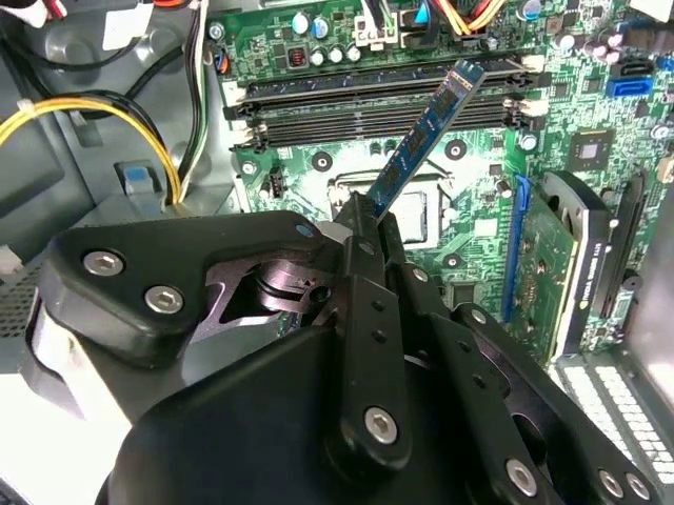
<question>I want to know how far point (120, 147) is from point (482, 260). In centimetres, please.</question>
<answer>23.9 centimetres</answer>
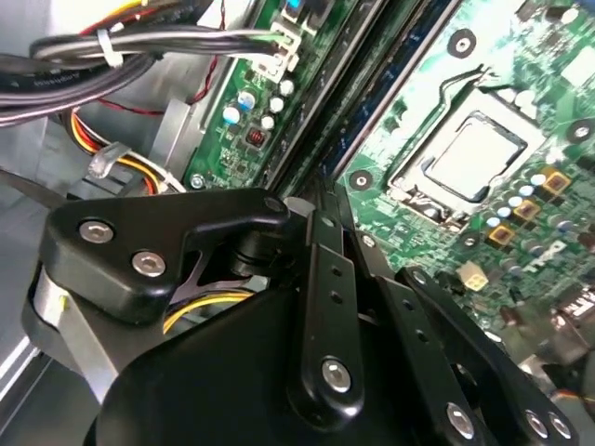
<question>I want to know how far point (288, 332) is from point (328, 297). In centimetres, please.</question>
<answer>1.2 centimetres</answer>
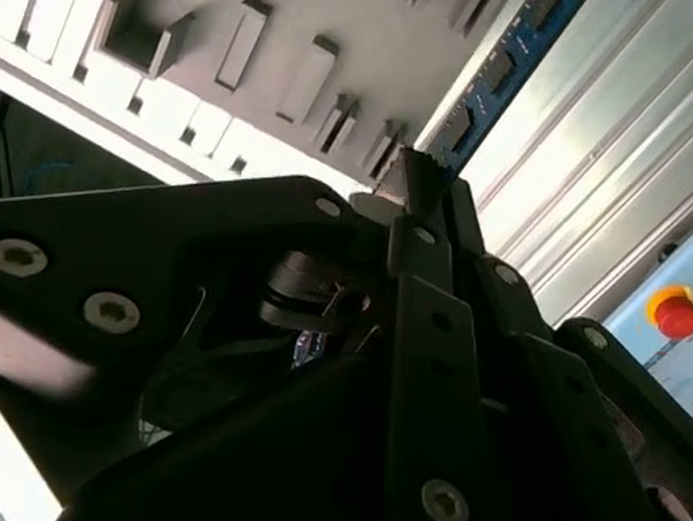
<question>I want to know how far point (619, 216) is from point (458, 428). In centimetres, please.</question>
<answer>41.2 centimetres</answer>
